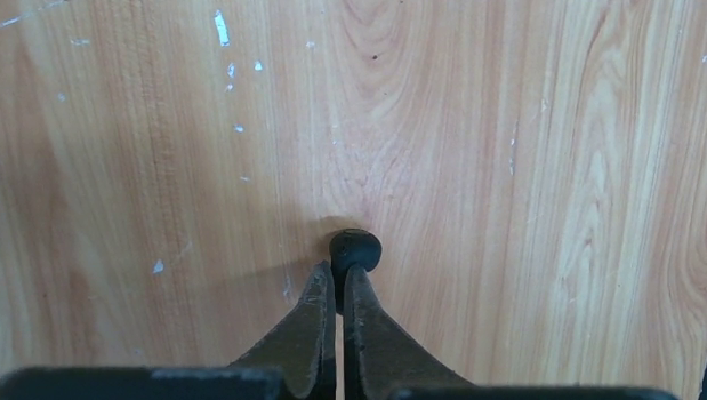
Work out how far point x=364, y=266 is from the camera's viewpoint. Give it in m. 0.156
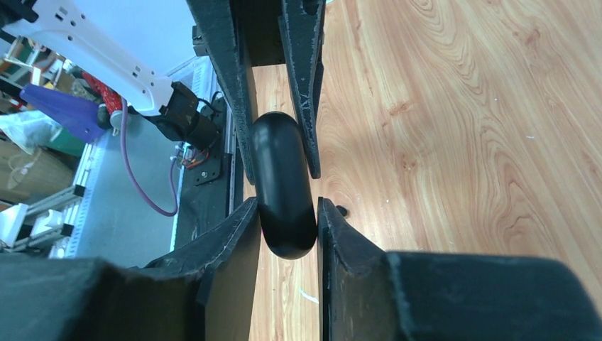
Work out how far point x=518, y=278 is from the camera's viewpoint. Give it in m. 0.032
